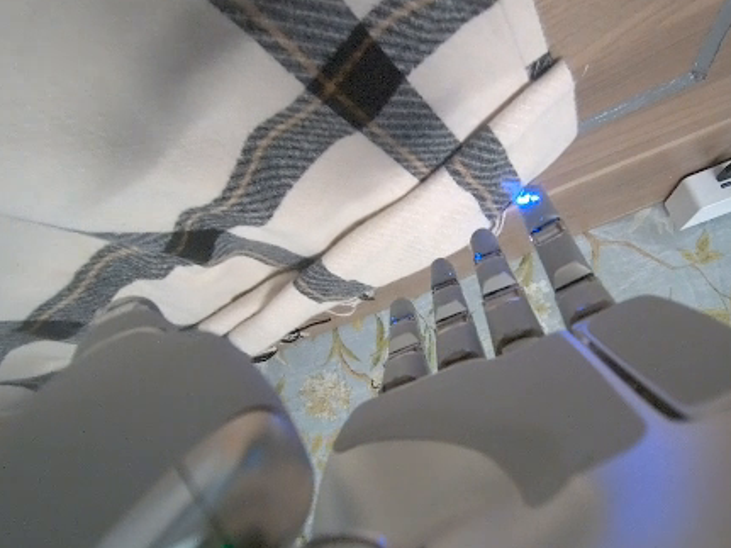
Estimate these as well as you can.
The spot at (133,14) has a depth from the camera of 17.0 cm.
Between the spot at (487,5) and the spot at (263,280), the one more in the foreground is the spot at (487,5).
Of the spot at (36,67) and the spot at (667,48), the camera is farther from the spot at (667,48).
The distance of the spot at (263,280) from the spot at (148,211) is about 12.5 cm.
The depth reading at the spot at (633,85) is 26.6 cm.
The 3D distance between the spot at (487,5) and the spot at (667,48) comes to 16.3 cm.
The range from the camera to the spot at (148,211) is 26.2 cm.
